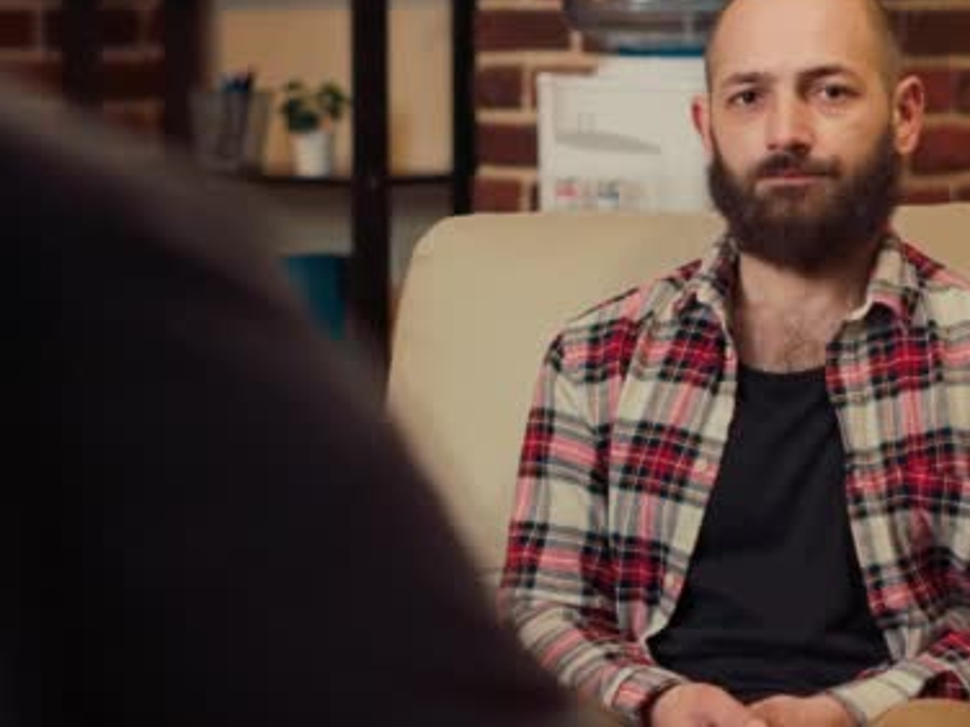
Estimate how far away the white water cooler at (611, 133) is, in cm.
500.6
